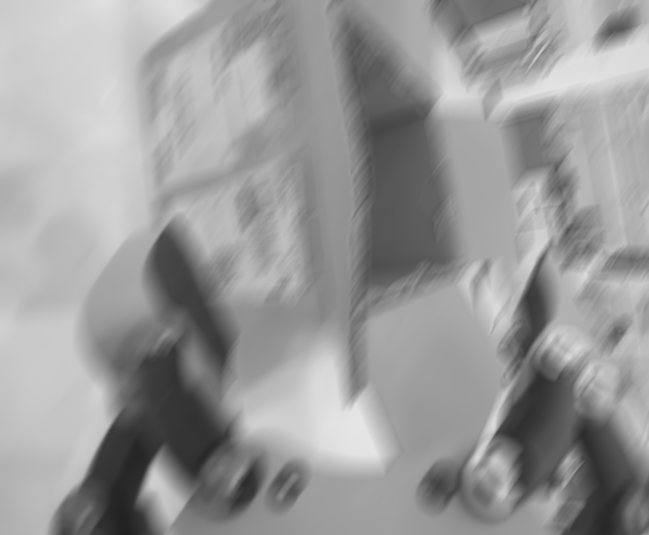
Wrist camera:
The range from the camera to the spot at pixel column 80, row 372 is 0.25 m.
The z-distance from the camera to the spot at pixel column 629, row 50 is 4.90 m.
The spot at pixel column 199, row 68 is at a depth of 0.26 m.
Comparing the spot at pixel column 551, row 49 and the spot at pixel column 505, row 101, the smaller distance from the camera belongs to the spot at pixel column 551, row 49.
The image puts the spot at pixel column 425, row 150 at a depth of 0.42 m.
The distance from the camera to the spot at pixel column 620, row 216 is 6.69 m.
